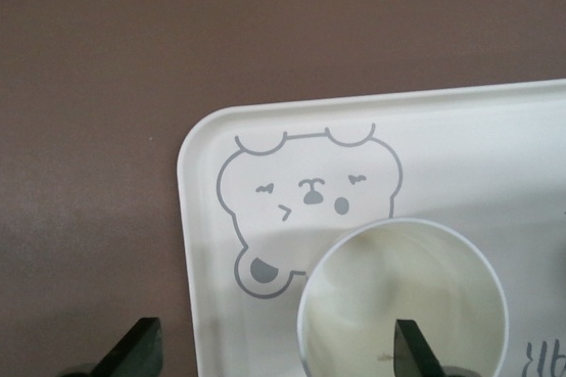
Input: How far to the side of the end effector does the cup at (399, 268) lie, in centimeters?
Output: right 6.5 centimeters
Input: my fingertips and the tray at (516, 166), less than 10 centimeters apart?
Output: no
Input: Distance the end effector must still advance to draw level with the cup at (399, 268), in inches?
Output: roughly 2.3 inches
